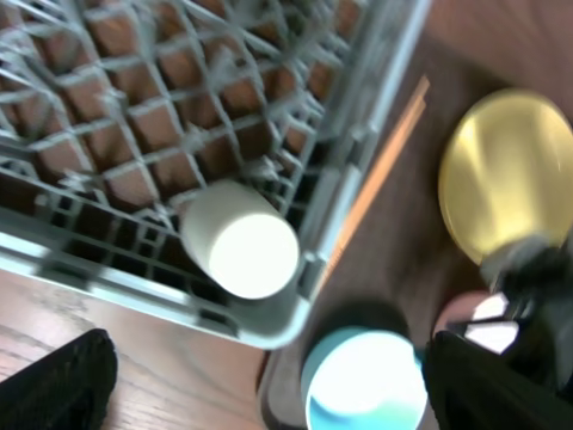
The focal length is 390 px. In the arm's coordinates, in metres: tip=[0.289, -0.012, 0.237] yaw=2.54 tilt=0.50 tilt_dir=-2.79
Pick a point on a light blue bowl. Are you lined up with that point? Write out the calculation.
Light blue bowl: at (396, 412)
Going straight down, the gripper lands at: (178, 242)
Offset right in the image ≈ 0.203 m
Offset up in the image ≈ -0.167 m
Image right, in the arm's axes = (cos(yaw), sin(yaw)) = (cos(2.54), sin(2.54)) = (-0.824, 0.566)
Image up, in the arm's axes = (-sin(yaw), cos(yaw)) = (-0.566, -0.824)
Move = offset right · image right + offset up · image up = 0.203 · (-0.824, 0.566) + (-0.167) · (-0.566, -0.824) = (-0.073, 0.253) m
Goal = tip + move = (0.289, -0.012) + (-0.073, 0.253) = (0.216, 0.241) m
Length of the move = √((-0.073)² + 0.253²) = 0.263 m
Lined up (within 0.02 m)? 0.263 ≥ 0.02, so no
